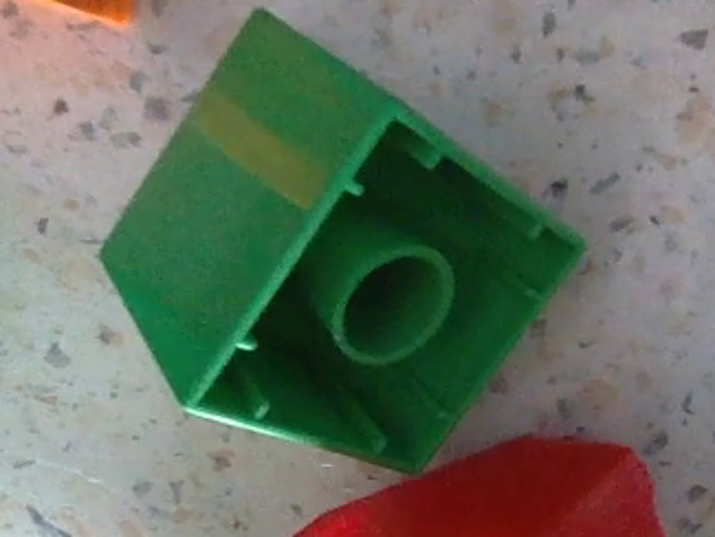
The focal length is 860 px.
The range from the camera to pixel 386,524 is 9.2 centimetres.
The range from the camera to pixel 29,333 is 11.0 centimetres.
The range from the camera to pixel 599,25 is 9.5 centimetres.
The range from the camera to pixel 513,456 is 9.6 centimetres.
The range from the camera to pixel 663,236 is 9.6 centimetres.
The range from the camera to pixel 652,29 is 9.4 centimetres.
